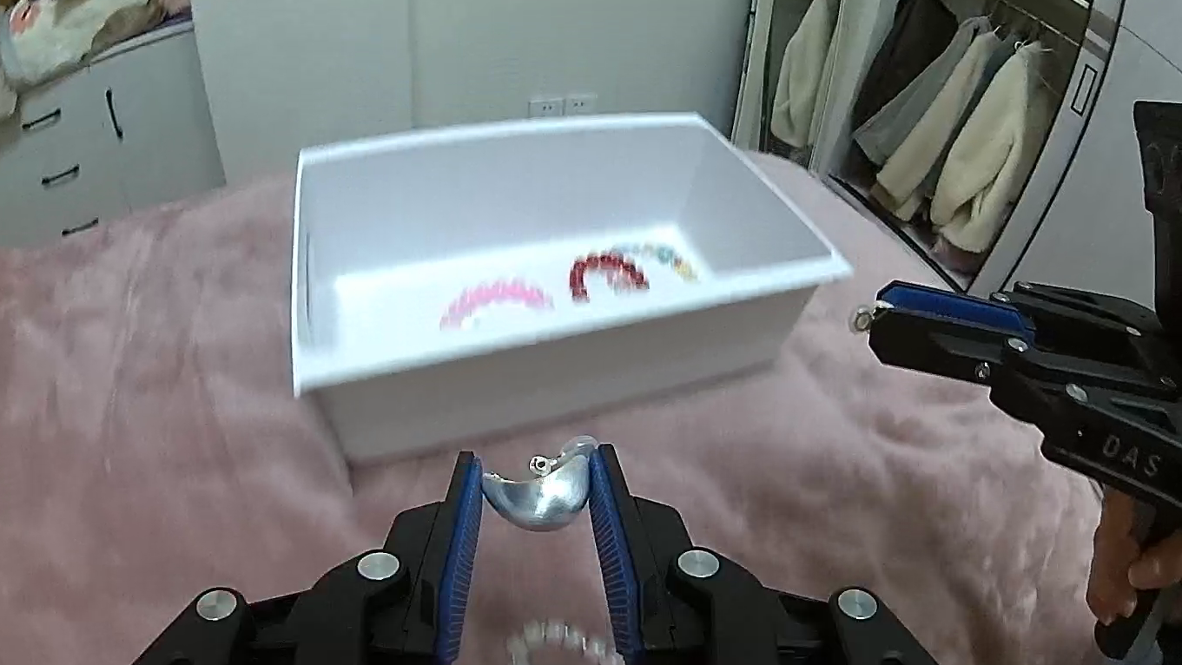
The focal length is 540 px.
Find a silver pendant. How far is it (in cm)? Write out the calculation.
Location: (544, 503)
Endpoints: (496, 510), (589, 474)
Apparent size = sqrt((589 - 496)^2 + (510 - 474)^2) = 100 px
Actual size: about 2.2 cm
Distance from the camera = focal length * actual size / apparent size = 540 * 2.2 / 100 = 11.9 cm
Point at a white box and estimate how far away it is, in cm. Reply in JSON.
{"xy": [403, 220], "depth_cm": 34.9}
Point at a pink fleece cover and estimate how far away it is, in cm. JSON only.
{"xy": [85, 491], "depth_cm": 22.3}
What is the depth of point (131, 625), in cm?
18.4
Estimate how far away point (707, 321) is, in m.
0.260
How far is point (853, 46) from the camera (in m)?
1.276
